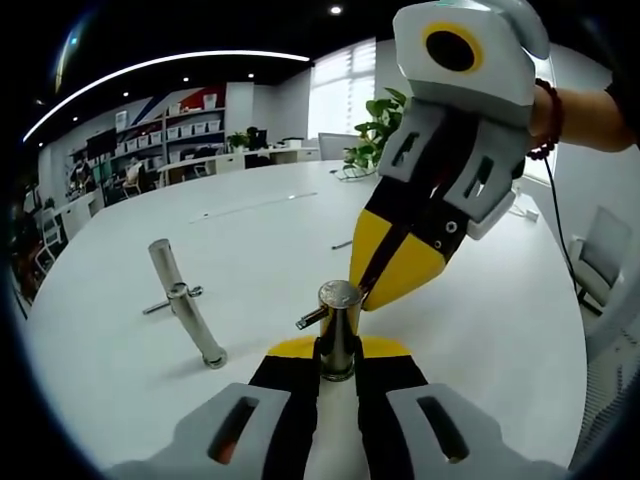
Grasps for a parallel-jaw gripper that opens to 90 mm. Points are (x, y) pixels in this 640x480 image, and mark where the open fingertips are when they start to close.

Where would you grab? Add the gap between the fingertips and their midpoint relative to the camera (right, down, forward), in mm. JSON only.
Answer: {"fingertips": [[172, 312], [233, 345]], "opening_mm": 56, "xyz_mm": [-79, 50, 99]}

